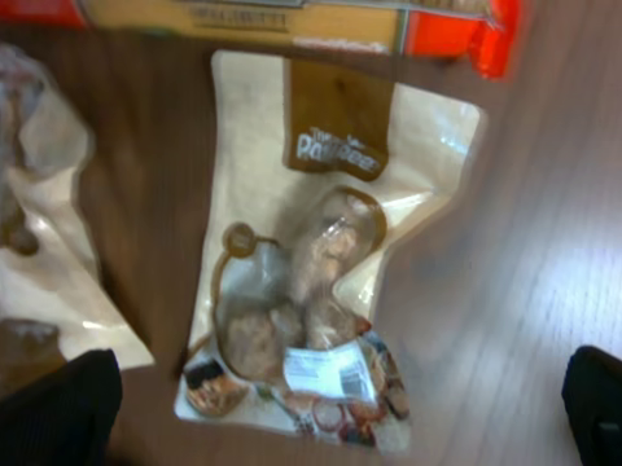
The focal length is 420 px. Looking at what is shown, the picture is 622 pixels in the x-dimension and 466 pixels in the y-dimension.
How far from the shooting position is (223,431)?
0.302 metres

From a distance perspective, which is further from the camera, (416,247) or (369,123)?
(416,247)

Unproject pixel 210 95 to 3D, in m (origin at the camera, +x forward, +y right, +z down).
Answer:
(0.268, -0.062, -0.087)

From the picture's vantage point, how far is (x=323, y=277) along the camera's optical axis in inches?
9.36

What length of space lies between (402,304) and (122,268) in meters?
0.188

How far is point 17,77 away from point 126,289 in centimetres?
13.9

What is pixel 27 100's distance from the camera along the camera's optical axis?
0.768 feet

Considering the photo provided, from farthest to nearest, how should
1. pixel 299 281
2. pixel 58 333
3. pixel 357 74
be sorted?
1. pixel 58 333
2. pixel 299 281
3. pixel 357 74

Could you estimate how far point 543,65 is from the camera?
0.797 feet

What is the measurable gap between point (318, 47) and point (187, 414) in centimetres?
24.3

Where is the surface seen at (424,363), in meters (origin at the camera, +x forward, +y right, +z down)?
(0.279, 0.077, 0.088)

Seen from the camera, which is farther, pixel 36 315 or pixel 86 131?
pixel 86 131

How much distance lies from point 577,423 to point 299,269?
166 millimetres

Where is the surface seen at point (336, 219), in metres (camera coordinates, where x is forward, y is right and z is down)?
(0.229, 0.014, -0.007)

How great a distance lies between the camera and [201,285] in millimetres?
286

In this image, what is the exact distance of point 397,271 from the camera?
0.891 ft

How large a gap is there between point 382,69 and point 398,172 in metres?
0.073

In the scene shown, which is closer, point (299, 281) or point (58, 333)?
point (299, 281)

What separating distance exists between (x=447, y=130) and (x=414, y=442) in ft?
0.707

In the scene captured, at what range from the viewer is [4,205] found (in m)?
0.244

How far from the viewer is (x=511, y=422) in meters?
0.279

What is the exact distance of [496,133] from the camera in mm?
252

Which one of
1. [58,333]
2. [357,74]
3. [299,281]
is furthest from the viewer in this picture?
[58,333]
